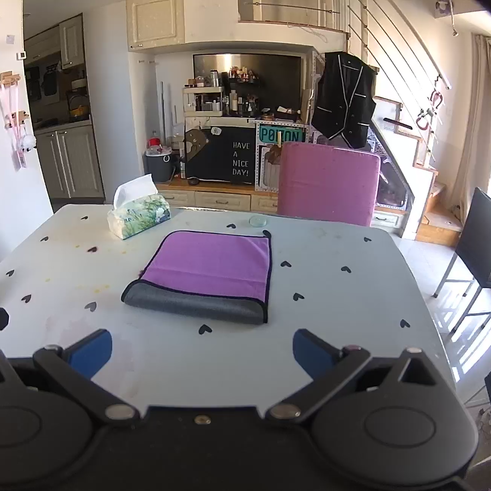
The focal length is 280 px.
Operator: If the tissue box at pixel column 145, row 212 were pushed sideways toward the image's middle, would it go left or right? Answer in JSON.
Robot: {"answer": "right"}
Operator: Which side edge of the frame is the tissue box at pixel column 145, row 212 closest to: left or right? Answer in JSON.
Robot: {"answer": "left"}
